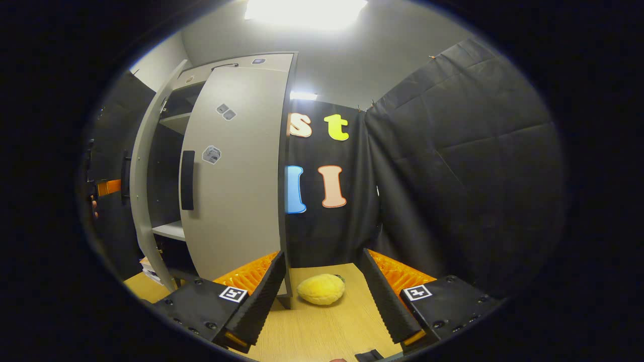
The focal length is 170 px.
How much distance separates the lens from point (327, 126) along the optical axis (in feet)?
3.423

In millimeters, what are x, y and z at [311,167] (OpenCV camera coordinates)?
(-63, -115, 910)

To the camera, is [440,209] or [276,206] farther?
[440,209]

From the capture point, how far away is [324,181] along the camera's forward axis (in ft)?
3.038

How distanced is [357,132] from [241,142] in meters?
0.991

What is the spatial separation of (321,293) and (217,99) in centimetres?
73.8

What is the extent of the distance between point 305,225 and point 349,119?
93.1 centimetres

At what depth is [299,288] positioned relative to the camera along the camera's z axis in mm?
480

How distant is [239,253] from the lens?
12.14 inches

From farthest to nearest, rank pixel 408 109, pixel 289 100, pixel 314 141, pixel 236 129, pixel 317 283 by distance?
pixel 314 141 > pixel 408 109 > pixel 317 283 > pixel 289 100 > pixel 236 129

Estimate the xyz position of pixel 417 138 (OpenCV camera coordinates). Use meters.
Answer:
(0.489, -0.269, 0.688)

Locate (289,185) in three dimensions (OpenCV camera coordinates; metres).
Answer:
(-0.165, 0.005, 0.791)

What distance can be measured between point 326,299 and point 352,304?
13.1cm

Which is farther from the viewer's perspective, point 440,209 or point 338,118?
point 338,118

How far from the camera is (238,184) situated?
31.2 centimetres

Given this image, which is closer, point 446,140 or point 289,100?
point 289,100

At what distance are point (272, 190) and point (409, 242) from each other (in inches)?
30.26

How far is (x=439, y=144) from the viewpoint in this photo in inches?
21.97

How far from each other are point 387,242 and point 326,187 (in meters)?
0.556

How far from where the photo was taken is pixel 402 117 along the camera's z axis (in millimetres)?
778

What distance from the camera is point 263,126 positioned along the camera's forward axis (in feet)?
1.115

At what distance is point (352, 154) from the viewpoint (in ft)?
3.481

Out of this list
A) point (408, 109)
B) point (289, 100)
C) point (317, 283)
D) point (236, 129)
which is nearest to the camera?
point (236, 129)
